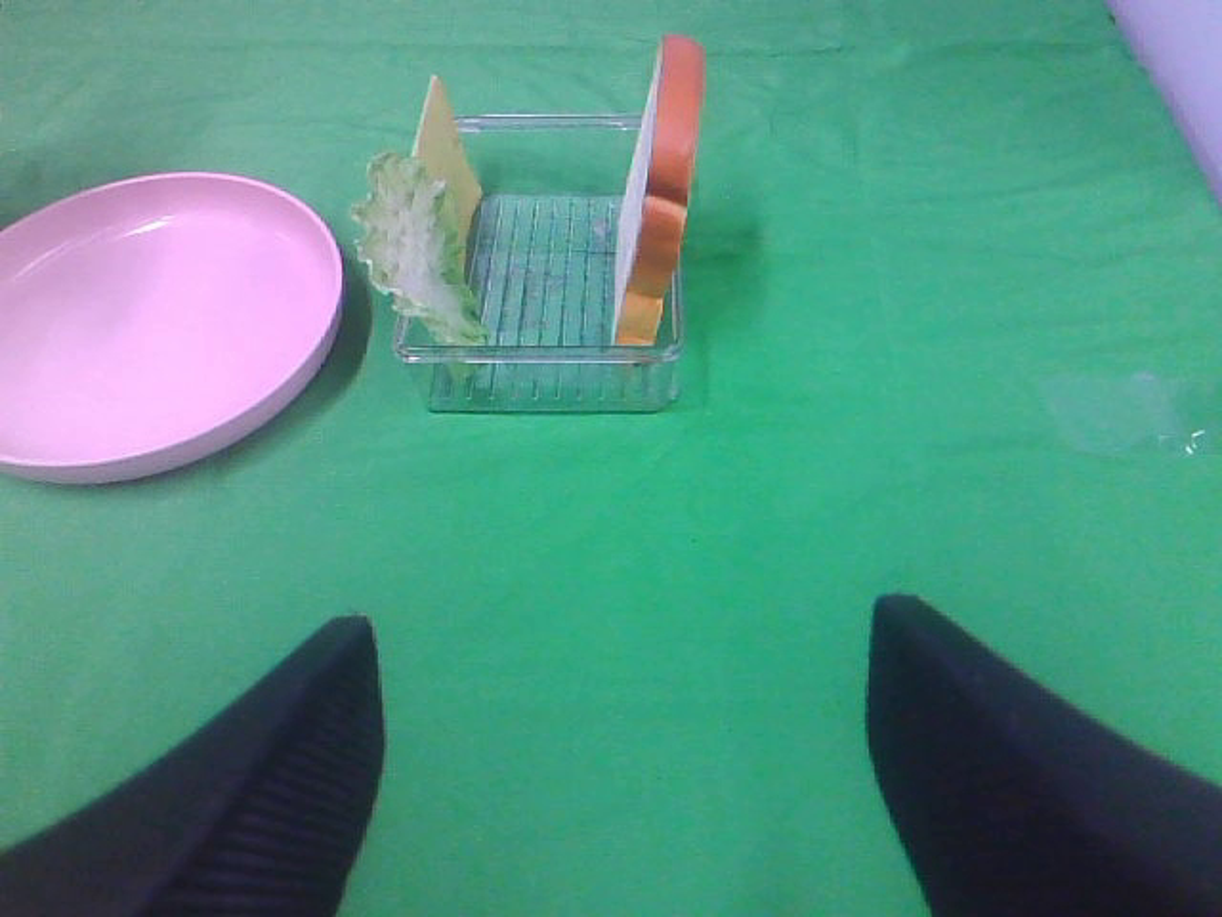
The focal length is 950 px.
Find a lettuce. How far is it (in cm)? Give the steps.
Position in the image: (409, 249)
Endpoints: (385, 154), (434, 339)
Span in pixels = sqrt((434 - 385)**2 + (339 - 154)**2) = 191 px
Real span ~ 9.0 cm
Distance = focal length * real span / span in pixels = 950 * 9.0 / 191 = 44.8 cm
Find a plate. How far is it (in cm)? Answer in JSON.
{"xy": [172, 300], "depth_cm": 51.1}
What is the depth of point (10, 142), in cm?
62.0
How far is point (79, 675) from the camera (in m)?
0.38
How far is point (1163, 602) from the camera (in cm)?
39.2
